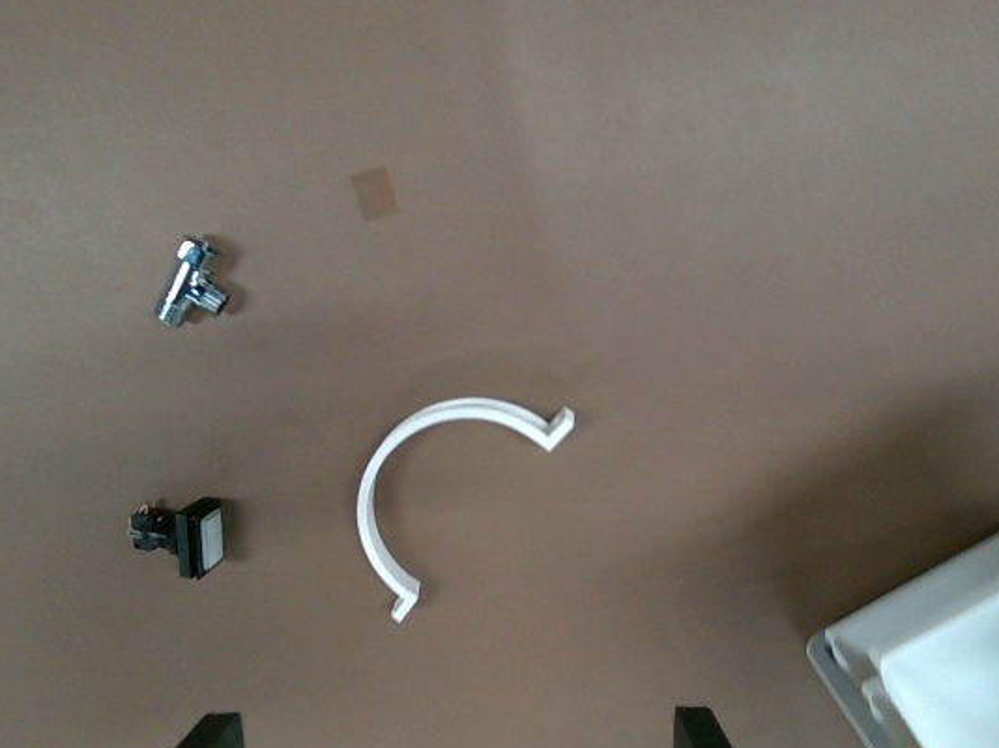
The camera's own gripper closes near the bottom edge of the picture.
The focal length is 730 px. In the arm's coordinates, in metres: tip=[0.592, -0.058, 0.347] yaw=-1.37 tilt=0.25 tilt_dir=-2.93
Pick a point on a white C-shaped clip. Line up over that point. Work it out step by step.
White C-shaped clip: pixel (496, 412)
Where the gripper would land: (491, 370)
Offset right in the image ≈ 0.004 m
Offset up in the image ≈ -0.026 m
Image right, in the arm's axes = (cos(yaw), sin(yaw)) = (cos(-1.37), sin(-1.37)) = (0.199, -0.980)
Image up, in the arm's axes = (-sin(yaw), cos(yaw)) = (0.980, 0.199)
Move = offset right × image right + offset up × image up = 0.004 × (0.199, -0.980) + (-0.026) × (0.980, 0.199) = (-0.025, -0.009) m
New position = tip + move = (0.592, -0.058) + (-0.025, -0.009) = (0.567, -0.067) m
Distance to move = √((-0.025)² + (-0.009)²) = 0.027 m
Lined up to begin with (within 0.02 m)? 0.027 ≥ 0.02, so no
